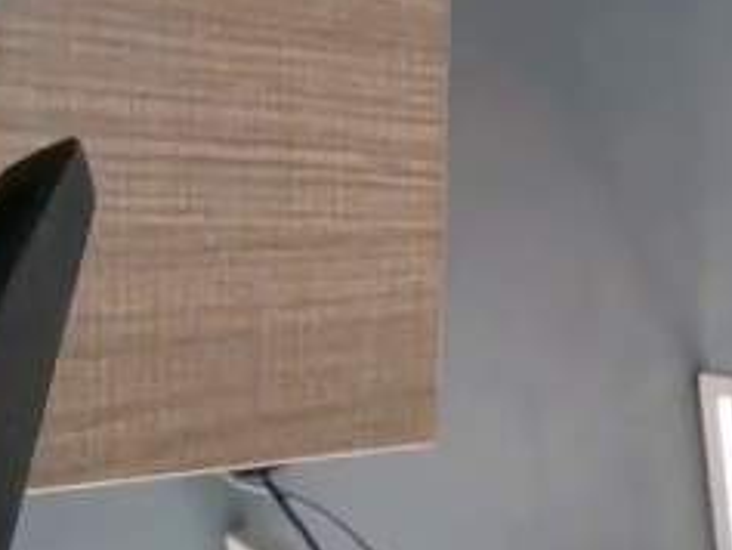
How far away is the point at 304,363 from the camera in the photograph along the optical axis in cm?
27.0

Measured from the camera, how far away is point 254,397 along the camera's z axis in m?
0.26

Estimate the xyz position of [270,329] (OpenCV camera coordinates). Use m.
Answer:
(-0.025, 0.014, 0.264)

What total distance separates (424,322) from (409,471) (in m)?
0.94

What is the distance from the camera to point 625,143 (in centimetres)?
134.3

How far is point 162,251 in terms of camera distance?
24.9 cm

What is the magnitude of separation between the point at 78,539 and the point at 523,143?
689 millimetres

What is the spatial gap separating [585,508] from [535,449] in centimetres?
13.0

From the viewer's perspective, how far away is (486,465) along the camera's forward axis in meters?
1.26

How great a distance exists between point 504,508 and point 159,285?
1099 millimetres

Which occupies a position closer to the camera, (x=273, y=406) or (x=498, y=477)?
(x=273, y=406)

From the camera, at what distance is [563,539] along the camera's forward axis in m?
1.34

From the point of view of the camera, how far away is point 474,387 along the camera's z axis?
124.1 cm

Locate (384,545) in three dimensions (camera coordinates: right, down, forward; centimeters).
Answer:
(2.2, 31.4, 119.2)

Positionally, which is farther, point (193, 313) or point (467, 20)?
point (467, 20)

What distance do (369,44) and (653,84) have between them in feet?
3.85

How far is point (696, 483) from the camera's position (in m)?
1.47

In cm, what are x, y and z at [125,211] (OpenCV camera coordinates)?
(-5.8, -1.6, 24.3)

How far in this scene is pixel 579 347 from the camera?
4.342 feet

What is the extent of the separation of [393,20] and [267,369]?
0.10 meters
